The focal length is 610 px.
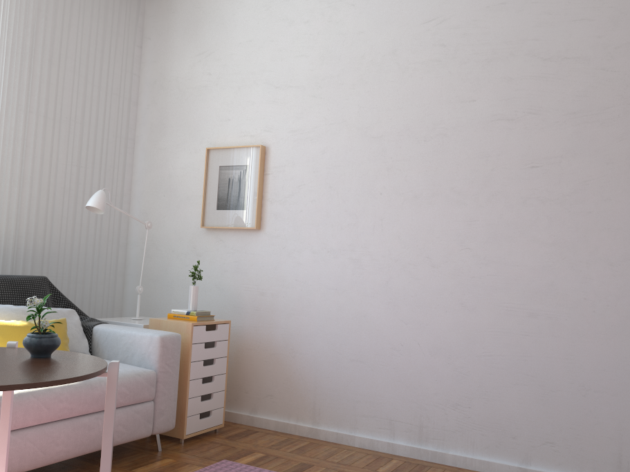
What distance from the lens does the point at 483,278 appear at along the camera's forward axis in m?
3.14

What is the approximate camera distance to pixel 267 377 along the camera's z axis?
3706 mm

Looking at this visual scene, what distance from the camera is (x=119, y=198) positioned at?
417cm

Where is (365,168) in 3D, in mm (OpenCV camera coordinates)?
(289, -384, 3508)

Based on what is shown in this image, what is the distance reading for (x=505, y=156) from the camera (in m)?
3.13

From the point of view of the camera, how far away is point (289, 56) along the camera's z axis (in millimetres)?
3821

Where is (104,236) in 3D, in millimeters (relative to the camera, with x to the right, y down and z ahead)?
(-1383, 0, 4072)

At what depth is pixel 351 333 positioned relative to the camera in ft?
11.4

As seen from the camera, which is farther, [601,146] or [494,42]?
[494,42]

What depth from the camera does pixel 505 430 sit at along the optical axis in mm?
3022

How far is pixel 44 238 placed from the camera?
12.0 feet

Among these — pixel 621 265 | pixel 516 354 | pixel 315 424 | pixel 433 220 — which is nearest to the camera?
pixel 621 265

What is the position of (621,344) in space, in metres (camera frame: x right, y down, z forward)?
(1.42, 0.50, 2.81)

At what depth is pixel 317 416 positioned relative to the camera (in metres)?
3.53

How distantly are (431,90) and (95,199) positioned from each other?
195 cm

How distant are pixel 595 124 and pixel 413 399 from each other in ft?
5.48

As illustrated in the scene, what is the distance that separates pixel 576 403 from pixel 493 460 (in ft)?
1.65

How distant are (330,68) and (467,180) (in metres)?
1.11

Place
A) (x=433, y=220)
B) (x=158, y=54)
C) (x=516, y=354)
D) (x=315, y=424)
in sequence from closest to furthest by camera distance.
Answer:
(x=516, y=354), (x=433, y=220), (x=315, y=424), (x=158, y=54)

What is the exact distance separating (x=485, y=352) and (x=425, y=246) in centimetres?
63

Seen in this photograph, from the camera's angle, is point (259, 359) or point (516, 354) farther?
point (259, 359)

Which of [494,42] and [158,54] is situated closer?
[494,42]

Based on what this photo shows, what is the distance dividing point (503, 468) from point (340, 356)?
103 centimetres
